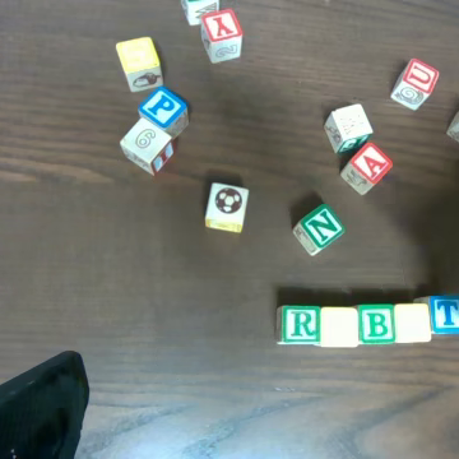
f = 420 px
Query: How far is the yellow-faced block at (x=338, y=318) displaced sideways from the gripper fingers? Answer in cm. Answer in a sentence.
Result: To line the gripper up with the yellow-faced block at (x=338, y=318), it needs to move 4.4 cm to the right.
Query: How far is the blue-bordered cube at (x=162, y=109) displaced sideways from the gripper fingers? Answer in cm. Answer in a sentence.
Result: To line the gripper up with the blue-bordered cube at (x=162, y=109), it needs to move 9.9 cm to the left.
Query: up or down, gripper frame, gripper line to the blue-bordered cube at (x=162, y=109), how far
Answer in cm. Answer in a sentence.
Result: To line the gripper up with the blue-bordered cube at (x=162, y=109) in its own frame, it must move 1.2 cm up.
Query: Determine if the end effector, advanced 10 cm along its pointing direction, would still be short of the yellow-faced block at (x=338, y=318). (Y/N)
Result: Y.
